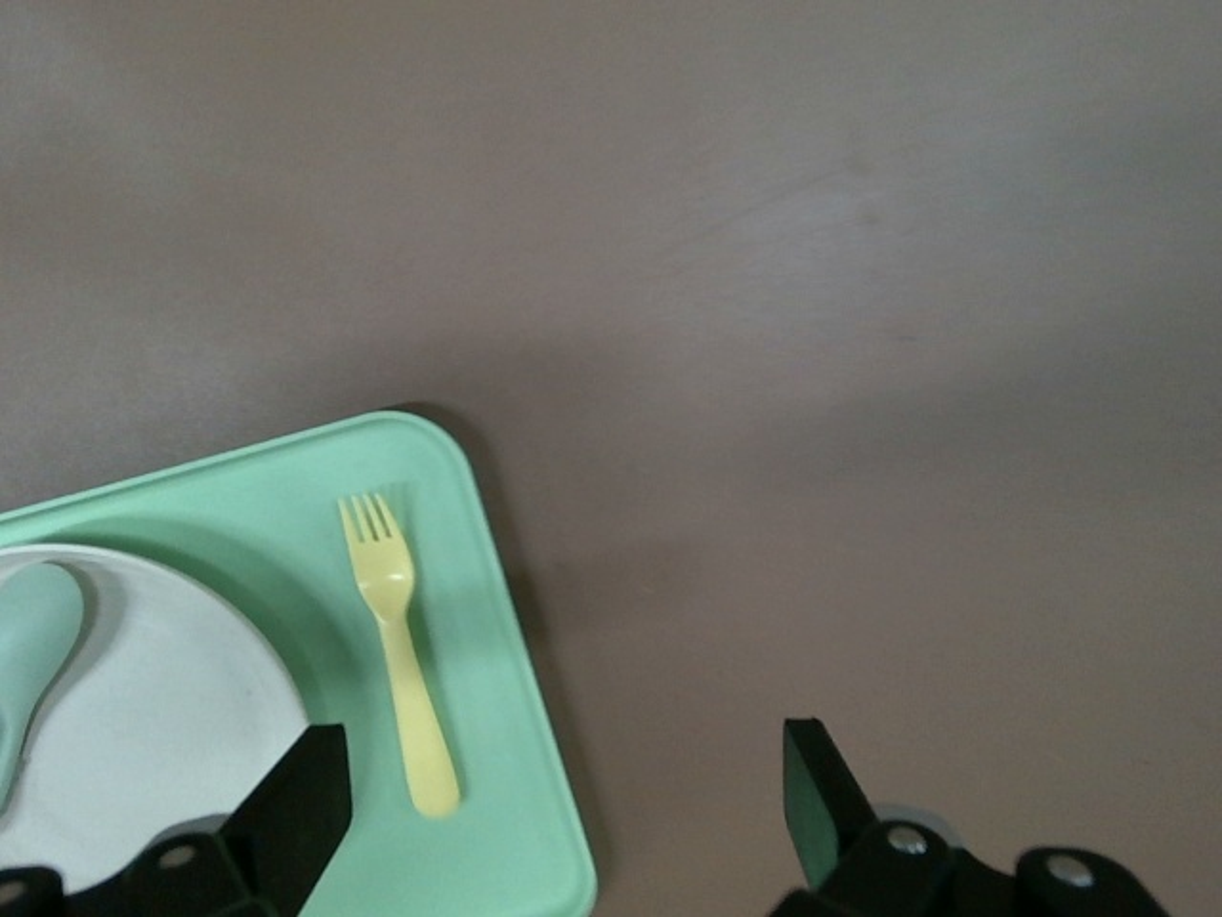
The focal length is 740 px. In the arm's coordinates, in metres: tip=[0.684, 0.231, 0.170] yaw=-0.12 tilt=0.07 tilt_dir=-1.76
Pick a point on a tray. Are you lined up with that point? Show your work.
Tray: pixel (243, 520)
Where the gripper would land: (589, 528)
Error right in the picture ≈ -0.151 m
Error up in the picture ≈ 0.008 m
Picture right, in the arm's axes = (cos(yaw), sin(yaw)) = (cos(-0.12), sin(-0.12)) = (0.993, -0.120)
Picture up, in the arm's axes = (-sin(yaw), cos(yaw)) = (0.120, 0.993)
Move = error right × picture right + error up × picture up = -0.151 × (0.993, -0.120) + 0.008 × (0.120, 0.993) = (-0.149, 0.026) m
New position = tip + move = (0.684, 0.231) + (-0.149, 0.026) = (0.535, 0.257) m
Length of the move = √((-0.149)² + 0.026²) = 0.151 m
Lined up (within 0.02 m)? 0.151 ≥ 0.02, so no
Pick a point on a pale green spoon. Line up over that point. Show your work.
Pale green spoon: pixel (41, 597)
Where the gripper would land: (589, 528)
Error right in the picture ≈ -0.228 m
Error up in the picture ≈ -0.018 m
Picture right, in the arm's axes = (cos(yaw), sin(yaw)) = (cos(-0.12), sin(-0.12)) = (0.993, -0.120)
Picture up, in the arm's axes = (-sin(yaw), cos(yaw)) = (0.120, 0.993)
Move = error right × picture right + error up × picture up = -0.228 × (0.993, -0.120) + (-0.018) × (0.120, 0.993) = (-0.229, 0.009) m
New position = tip + move = (0.684, 0.231) + (-0.229, 0.009) = (0.455, 0.240) m
Length of the move = √((-0.229)² + 0.009²) = 0.229 m
Lined up before moving (within 0.02 m)? 0.229 ≥ 0.02, so no
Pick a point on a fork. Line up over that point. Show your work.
Fork: pixel (379, 554)
Where the gripper would land: (589, 528)
Error right in the picture ≈ -0.093 m
Error up in the picture ≈ -0.008 m
Picture right, in the arm's axes = (cos(yaw), sin(yaw)) = (cos(-0.12), sin(-0.12)) = (0.993, -0.120)
Picture up, in the arm's axes = (-sin(yaw), cos(yaw)) = (0.120, 0.993)
Move = error right × picture right + error up × picture up = -0.093 × (0.993, -0.120) + (-0.008) × (0.120, 0.993) = (-0.093, 0.003) m
New position = tip + move = (0.684, 0.231) + (-0.093, 0.003) = (0.591, 0.234) m
Length of the move = √((-0.093)² + 0.003²) = 0.093 m
Lined up before moving (within 0.02 m)? 0.093 ≥ 0.02, so no
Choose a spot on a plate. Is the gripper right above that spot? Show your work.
Plate: pixel (172, 707)
Where the gripper would land: (589, 528)
Error right in the picture ≈ -0.192 m
Error up in the picture ≈ -0.080 m
Picture right, in the arm's axes = (cos(yaw), sin(yaw)) = (cos(-0.12), sin(-0.12)) = (0.993, -0.120)
Picture up, in the arm's axes = (-sin(yaw), cos(yaw)) = (0.120, 0.993)
Move = error right × picture right + error up × picture up = -0.192 × (0.993, -0.120) + (-0.080) × (0.120, 0.993) = (-0.200, -0.056) m
New position = tip + move = (0.684, 0.231) + (-0.200, -0.056) = (0.484, 0.175) m
Length of the move = √((-0.200)² + (-0.056)²) = 0.208 m
Lined up (within 0.02 m)? 0.208 ≥ 0.02, so no
